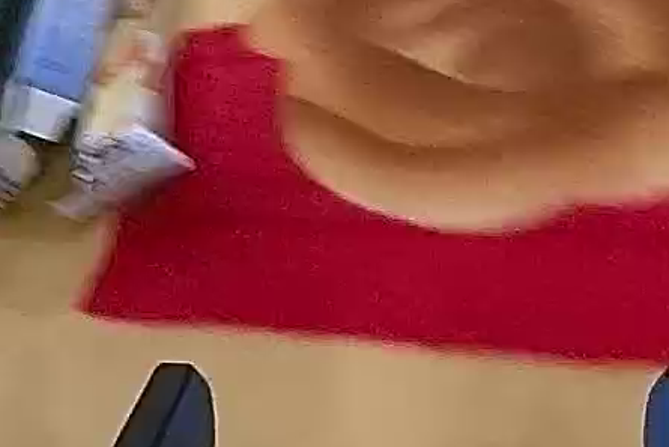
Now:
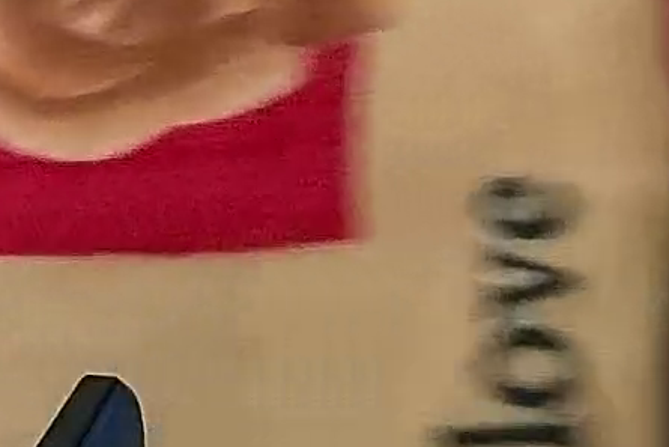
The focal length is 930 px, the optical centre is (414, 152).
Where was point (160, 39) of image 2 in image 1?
[535, 88]
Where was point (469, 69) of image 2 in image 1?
out of view
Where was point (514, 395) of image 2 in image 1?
out of view
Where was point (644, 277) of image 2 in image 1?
out of view
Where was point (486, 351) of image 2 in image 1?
out of view
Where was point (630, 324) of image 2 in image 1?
out of view
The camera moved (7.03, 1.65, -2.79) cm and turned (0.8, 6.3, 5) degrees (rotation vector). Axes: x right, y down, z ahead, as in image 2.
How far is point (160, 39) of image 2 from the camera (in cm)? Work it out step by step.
In image 1: (535, 88)
Lens distortion: too large to triangulate
Estimated depth ≈ 23.7 cm
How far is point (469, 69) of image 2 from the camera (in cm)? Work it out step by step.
In image 1: out of view, so can't triangulate
Estimated depth ≈ 20.3 cm
